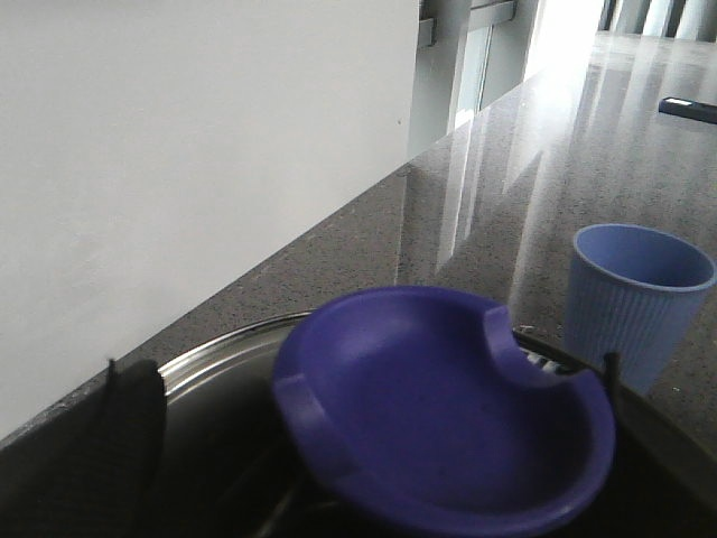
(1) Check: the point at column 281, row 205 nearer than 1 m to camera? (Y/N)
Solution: Y
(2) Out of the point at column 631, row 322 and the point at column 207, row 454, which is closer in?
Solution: the point at column 207, row 454
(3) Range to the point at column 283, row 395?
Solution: 0.099 m
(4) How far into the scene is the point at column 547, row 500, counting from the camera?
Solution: 0.082 m
